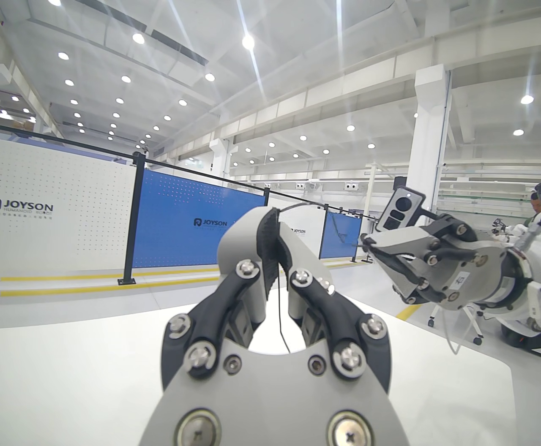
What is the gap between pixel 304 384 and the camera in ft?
0.203

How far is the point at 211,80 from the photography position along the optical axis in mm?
5220

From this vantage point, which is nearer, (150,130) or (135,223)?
(135,223)

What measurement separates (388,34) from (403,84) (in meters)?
0.974

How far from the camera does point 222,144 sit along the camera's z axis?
6.716 metres

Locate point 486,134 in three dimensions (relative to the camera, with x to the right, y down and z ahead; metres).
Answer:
(5.322, -2.228, 4.618)

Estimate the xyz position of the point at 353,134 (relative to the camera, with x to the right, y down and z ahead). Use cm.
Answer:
(229.1, -260.8, 586.9)

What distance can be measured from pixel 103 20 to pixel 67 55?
150.7 cm

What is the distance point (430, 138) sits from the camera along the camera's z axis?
3326mm

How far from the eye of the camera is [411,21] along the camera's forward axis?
3.112 metres

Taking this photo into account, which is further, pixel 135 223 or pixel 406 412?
pixel 135 223

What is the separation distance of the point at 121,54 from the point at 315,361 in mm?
6650

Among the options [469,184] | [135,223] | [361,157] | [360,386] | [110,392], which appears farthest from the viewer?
[361,157]

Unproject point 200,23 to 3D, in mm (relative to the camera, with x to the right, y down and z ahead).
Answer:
(-1468, -3933, 3706)

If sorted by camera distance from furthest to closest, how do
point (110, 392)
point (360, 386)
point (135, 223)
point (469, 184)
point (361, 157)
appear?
point (361, 157) → point (469, 184) → point (135, 223) → point (110, 392) → point (360, 386)

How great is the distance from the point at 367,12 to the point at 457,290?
499.8 cm

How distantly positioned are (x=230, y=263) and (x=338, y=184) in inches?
281.95

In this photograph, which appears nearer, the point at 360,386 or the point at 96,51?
the point at 360,386

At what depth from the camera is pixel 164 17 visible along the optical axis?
352.8cm

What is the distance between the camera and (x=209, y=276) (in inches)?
92.59

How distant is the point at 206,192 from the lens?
6.909 ft

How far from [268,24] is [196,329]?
5.345 meters

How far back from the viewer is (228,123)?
6384mm
